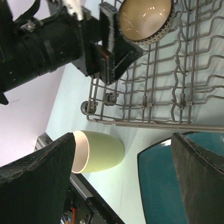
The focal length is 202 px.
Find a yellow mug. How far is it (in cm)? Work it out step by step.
Location: (100, 151)
Endpoints: (97, 172), (98, 132)
Apparent size = √((98 - 97)² + (172 - 132)²) = 40 px
Physical size ≈ 7.6 cm
Distance = focal length × physical size / apparent size = 202 × 7.6 / 40 = 38.4 cm
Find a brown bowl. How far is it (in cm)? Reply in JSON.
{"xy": [145, 18], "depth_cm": 41.2}
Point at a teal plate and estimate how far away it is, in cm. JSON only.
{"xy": [160, 179], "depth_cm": 34.2}
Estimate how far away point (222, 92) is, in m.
0.303
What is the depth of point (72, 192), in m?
0.530
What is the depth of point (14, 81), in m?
0.212
